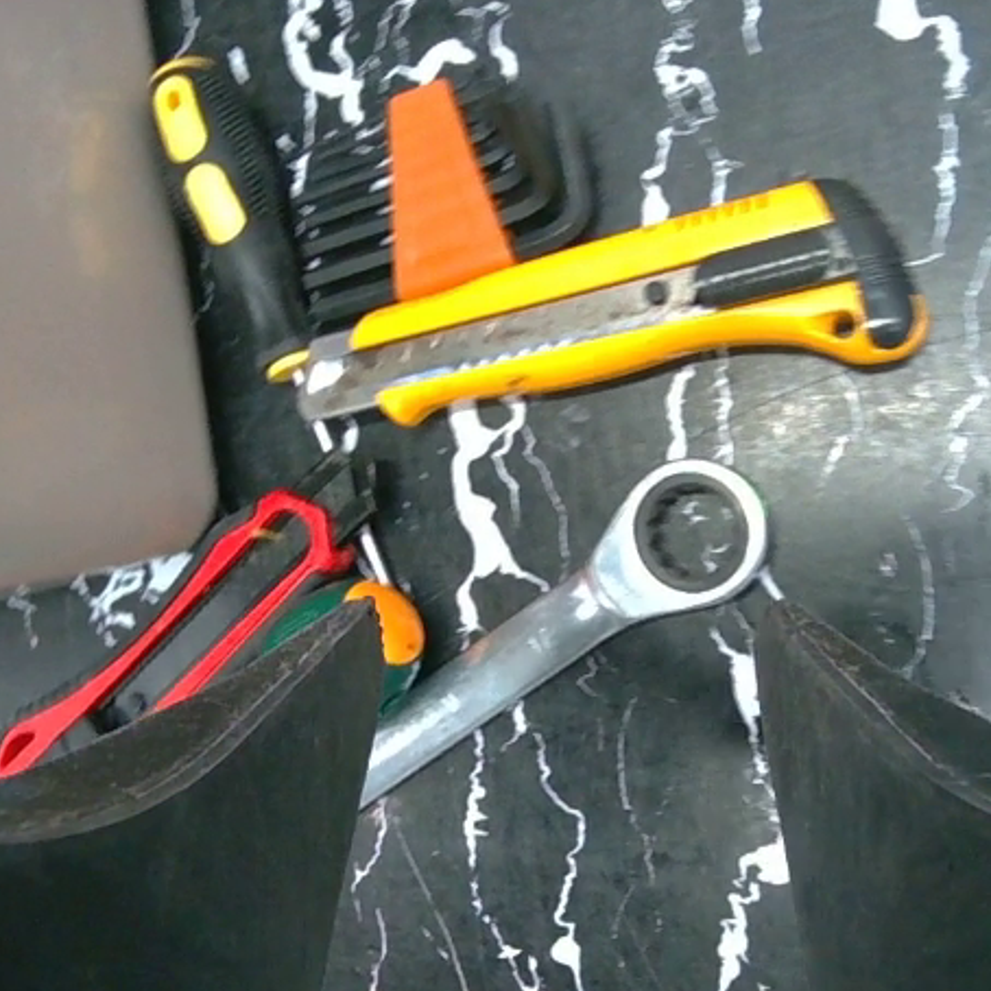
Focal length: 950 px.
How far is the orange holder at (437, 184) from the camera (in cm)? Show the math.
Actual size ≈ 4.9 cm
Opposite edges: (389, 101), (458, 285)
Apparent size = √((458 - 389)² + (285 - 101)²) = 197 px
Depth = focal length · actual size / apparent size = 950 · 4.9 / 197 = 23.6 cm
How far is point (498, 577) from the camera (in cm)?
23.1
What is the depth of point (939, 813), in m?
0.076
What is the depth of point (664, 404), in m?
0.218
